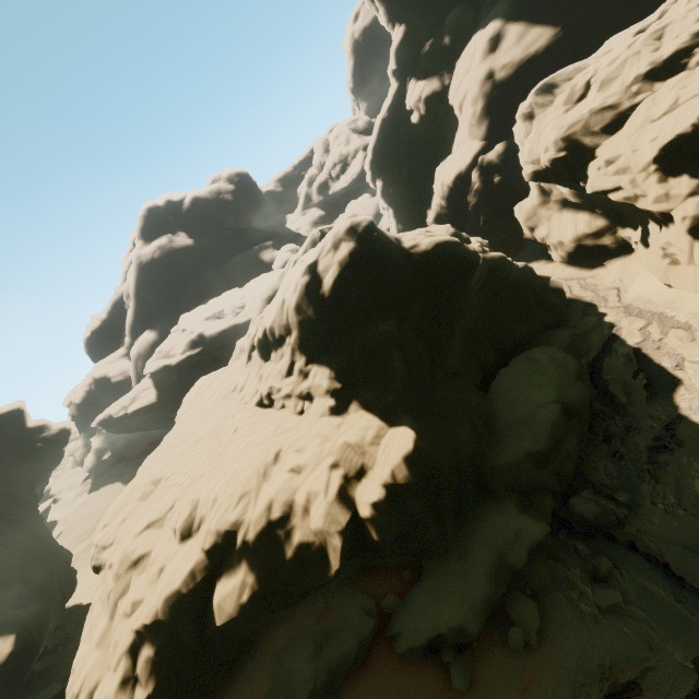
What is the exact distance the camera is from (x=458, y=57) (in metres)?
32.5

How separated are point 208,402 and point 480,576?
57.4ft

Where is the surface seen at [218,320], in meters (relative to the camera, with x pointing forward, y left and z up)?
(51.62, 19.28, 4.28)

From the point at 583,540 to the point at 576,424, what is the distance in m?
3.80

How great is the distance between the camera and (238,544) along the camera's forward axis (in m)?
10.4

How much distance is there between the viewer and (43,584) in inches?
1076

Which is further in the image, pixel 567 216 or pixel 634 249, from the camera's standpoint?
pixel 567 216

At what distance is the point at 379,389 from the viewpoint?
457 inches

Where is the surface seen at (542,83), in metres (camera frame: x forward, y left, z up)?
(19.73, -10.88, 15.02)

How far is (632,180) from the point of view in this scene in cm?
1533

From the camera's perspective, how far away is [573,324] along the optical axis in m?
18.9

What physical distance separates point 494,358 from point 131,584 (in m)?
18.0

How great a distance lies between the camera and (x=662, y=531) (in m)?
9.17

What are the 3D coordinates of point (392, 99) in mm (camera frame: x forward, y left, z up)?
(39344, -4856, 28094)

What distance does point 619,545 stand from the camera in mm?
9461

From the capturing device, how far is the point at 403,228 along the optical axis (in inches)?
1709

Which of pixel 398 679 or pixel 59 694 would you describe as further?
pixel 59 694

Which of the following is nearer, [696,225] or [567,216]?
[696,225]

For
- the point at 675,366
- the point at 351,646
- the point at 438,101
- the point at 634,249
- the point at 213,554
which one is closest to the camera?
the point at 351,646

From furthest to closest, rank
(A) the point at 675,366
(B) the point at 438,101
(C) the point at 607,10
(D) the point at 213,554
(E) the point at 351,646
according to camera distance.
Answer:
(B) the point at 438,101 → (C) the point at 607,10 → (A) the point at 675,366 → (D) the point at 213,554 → (E) the point at 351,646

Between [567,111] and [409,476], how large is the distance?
21.1 metres

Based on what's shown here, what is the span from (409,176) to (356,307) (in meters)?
33.9

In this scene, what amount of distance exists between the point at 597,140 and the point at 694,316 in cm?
954
